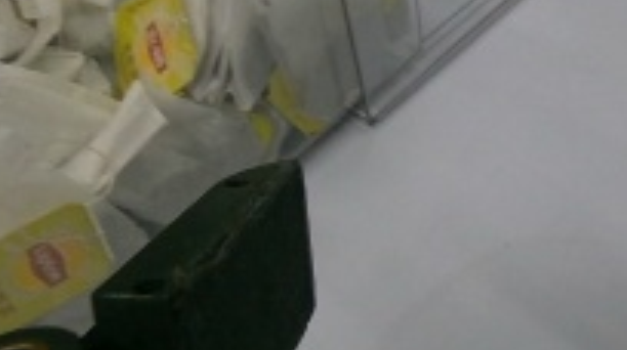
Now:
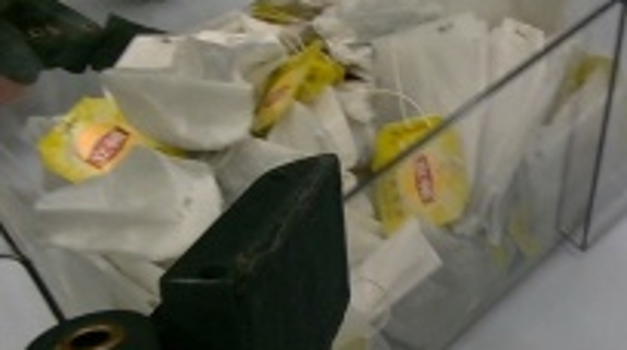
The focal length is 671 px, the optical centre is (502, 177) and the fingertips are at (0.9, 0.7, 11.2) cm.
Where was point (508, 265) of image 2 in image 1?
[280, 140]
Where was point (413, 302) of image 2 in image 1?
[157, 175]
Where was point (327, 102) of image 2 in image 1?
out of view
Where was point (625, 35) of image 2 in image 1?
out of view
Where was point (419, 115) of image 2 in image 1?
out of view
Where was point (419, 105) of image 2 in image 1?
out of view
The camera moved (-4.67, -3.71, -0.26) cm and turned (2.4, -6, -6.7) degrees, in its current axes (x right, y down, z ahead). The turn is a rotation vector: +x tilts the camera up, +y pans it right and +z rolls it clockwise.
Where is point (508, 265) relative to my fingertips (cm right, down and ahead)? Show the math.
Same point in image 1: (280, 140)
Lens distortion: small
With the camera's turn undone = (280, 140) rotated by (-2.4, 6, 6.7) degrees = (360, 148)
Parallax in x = 360 - 508 = -148 px
Pixels from centre = 360 - 502 = -142 px
Depth = (focal length × move right - pixels from centre × move ahead) / parallax = (671 × (-4.67) - (-142) × (-0.26)) / (-148) = (-3133.57 - 36.92) / (-148) = -3170.49 / (-148) = 21.4 cm
Right of the camera = (x - centre x) × depth / focal length = (508 - 502) × 21.4 / 671 = 0.2 cm
Down from the camera = (y - centre y) × depth / focal length = (265 - 177) × 21.4 / 671 = 2.8 cm
Offset = (right, down, depth) - fingertips = (0.2, 2.8, 21.4) - (0.9, 0.7, 11.2) = (-0.7, 2.1, 10.2) cm
Between the fingers? no
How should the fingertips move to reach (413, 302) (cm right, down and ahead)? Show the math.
Same point in image 1: (157, 175)
Lens distortion: small
With the camera's turn undone = (157, 175) rotated by (-2.4, 6, 6.7) degrees = (242, 168)
Parallax in x = 242 - 413 = -171 px
Pixels from centre = 242 - 502 = -260 px
Depth = (focal length × move right - pixels from centre × move ahead) / parallax = (671 × (-4.67) - (-260) × (-0.26)) / (-171) = (-3133.57 - 67.6) / (-171) = -3201.17 / (-171) = 18.7 cm
Right of the camera = (x - centre x) × depth / focal length = (413 - 502) × 18.7 / 671 = -2.5 cm
Down from the camera = (y - centre y) × depth / focal length = (302 - 177) × 18.7 / 671 = 3.5 cm
Offset = (right, down, depth) - fingertips = (-2.5, 3.5, 18.7) - (0.9, 0.7, 11.2) = (-3.4, 2.8, 7.5) cm
Between the fingers? no
